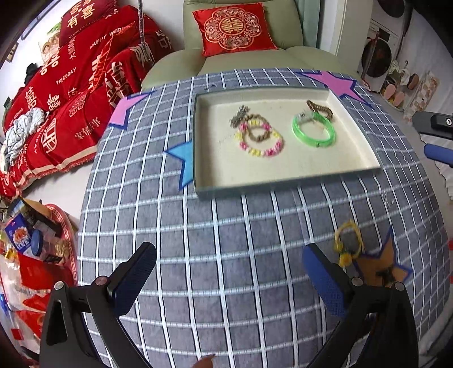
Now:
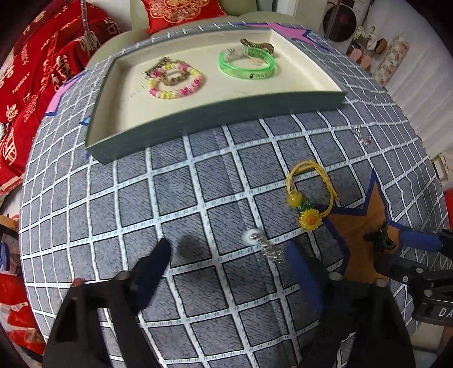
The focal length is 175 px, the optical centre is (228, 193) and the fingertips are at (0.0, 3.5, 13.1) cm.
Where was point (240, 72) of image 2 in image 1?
[310, 141]
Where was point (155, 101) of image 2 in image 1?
[245, 155]
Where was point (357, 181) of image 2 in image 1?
[378, 234]
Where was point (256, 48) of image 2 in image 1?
[319, 113]
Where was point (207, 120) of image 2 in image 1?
[291, 185]
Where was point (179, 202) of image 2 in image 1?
[268, 242]
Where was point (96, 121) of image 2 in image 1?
[196, 165]
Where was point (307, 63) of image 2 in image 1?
[357, 134]
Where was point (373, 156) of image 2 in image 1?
[393, 215]
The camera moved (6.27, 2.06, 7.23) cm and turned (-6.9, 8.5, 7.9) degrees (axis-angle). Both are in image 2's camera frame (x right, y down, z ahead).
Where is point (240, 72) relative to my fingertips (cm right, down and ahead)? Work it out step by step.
In image 1: (310, 141)
Lens distortion: too large to triangulate
Depth by eye ≈ 17.6 cm
Right of the camera ≈ 1.4 cm
Down from the camera ≈ -14.8 cm
From the fingertips = (right, down, depth) − fingertips = (1.4, -14.8, 17.6) − (0.0, 3.5, 13.1) = (1.4, -18.3, 4.5) cm
Would the fingertips close on that exact spot? no
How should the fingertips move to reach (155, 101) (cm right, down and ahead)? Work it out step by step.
In image 1: (245, 155)
Lens distortion: too large to triangulate
Depth by eye ≈ 17.2 cm
Right of the camera ≈ -8.6 cm
Down from the camera ≈ -10.9 cm
From the fingertips = (right, down, depth) − fingertips = (-8.6, -10.9, 17.2) − (0.0, 3.5, 13.1) = (-8.6, -14.4, 4.1) cm
Would the fingertips close on that exact spot? no
